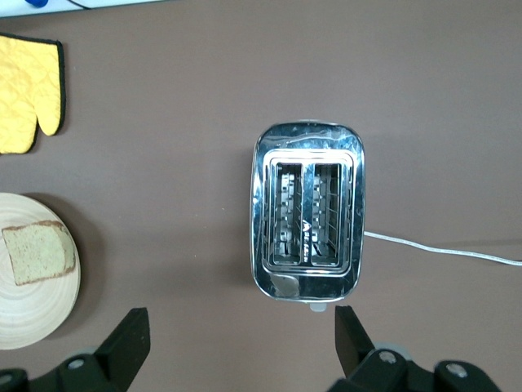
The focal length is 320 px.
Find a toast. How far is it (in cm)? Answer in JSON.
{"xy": [36, 252], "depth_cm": 59.1}
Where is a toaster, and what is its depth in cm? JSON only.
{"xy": [308, 210], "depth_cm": 42.7}
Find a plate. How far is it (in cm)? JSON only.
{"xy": [33, 314], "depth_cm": 62.4}
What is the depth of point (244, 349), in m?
0.626
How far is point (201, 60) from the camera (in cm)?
60.7
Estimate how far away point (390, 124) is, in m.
0.591
